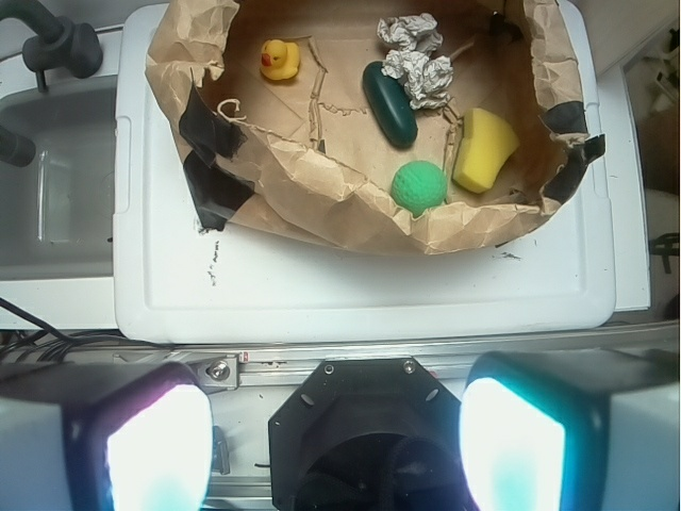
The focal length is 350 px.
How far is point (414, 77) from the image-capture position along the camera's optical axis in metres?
0.249

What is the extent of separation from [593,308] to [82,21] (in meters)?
0.533

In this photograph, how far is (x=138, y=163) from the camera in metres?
0.290

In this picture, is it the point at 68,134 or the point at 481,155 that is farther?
the point at 68,134

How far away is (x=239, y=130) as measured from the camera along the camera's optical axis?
16.1cm

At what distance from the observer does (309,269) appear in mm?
281

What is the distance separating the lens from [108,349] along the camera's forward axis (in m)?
0.306

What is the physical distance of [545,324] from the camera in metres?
0.275

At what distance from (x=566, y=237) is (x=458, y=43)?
0.602 feet

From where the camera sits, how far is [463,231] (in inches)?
6.79

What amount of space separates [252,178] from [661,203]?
0.353 m

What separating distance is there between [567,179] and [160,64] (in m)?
0.227

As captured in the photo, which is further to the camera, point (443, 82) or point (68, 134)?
point (68, 134)

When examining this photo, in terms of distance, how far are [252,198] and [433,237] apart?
0.381ft

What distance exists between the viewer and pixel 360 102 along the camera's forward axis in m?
0.286

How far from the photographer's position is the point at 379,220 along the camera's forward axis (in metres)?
0.172

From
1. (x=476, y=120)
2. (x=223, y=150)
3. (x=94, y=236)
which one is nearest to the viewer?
(x=223, y=150)

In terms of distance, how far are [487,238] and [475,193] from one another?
4.06 inches

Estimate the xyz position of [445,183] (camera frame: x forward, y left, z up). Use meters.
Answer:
(0.255, -0.089, 0.057)

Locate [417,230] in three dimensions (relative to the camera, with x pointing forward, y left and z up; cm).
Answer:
(17.1, -4.6, 1.5)

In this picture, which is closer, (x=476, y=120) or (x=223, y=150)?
(x=223, y=150)

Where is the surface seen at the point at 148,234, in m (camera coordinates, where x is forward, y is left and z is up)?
(0.286, 0.145, 0.022)

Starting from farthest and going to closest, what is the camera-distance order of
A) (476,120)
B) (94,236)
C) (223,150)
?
(94,236) > (476,120) > (223,150)
